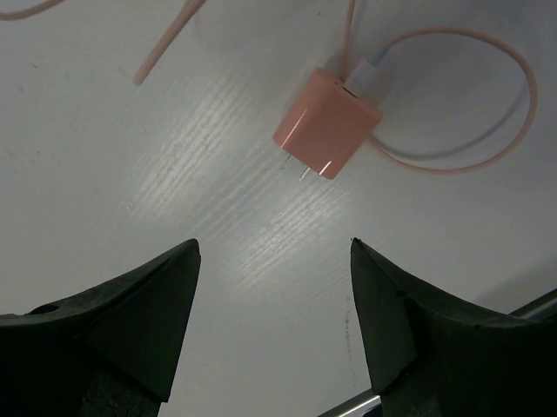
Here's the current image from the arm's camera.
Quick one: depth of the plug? Maybe 17.3 centimetres.
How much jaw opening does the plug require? I'd put it at 4.0 centimetres.
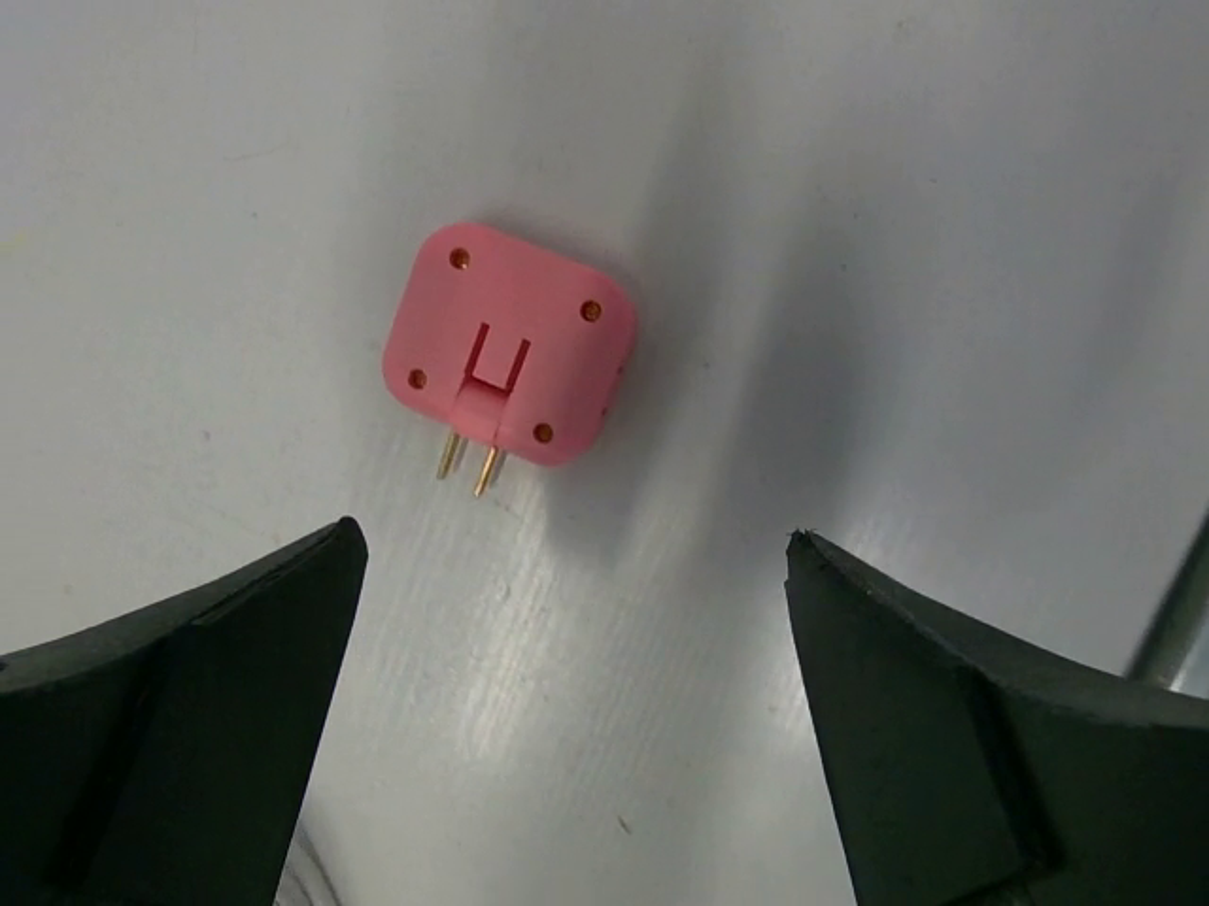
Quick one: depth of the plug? Maybe 20.3 centimetres.
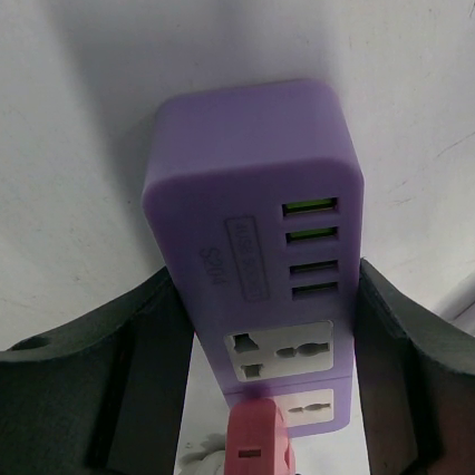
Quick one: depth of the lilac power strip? Maybe 9.0 centimetres.
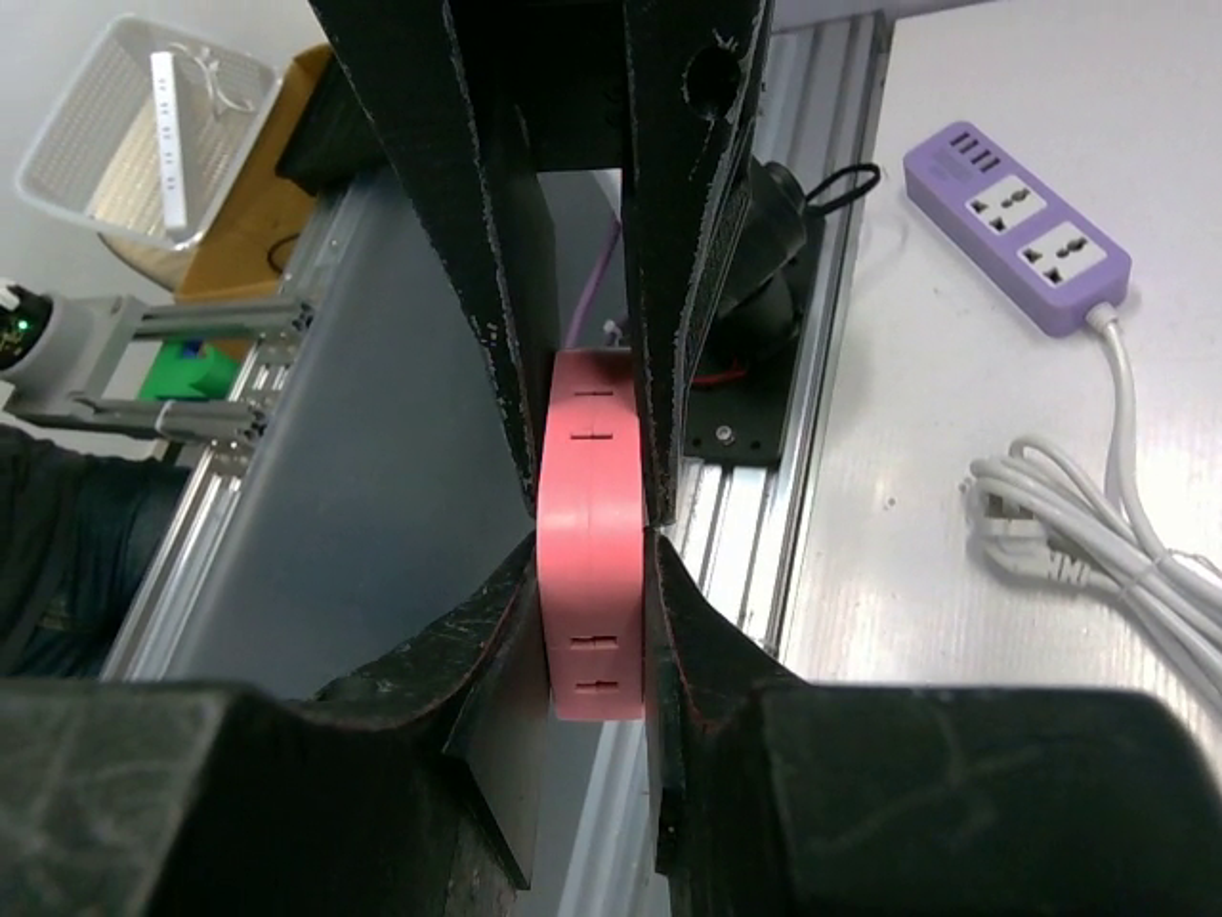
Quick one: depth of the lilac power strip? Maybe 42.4 centimetres.
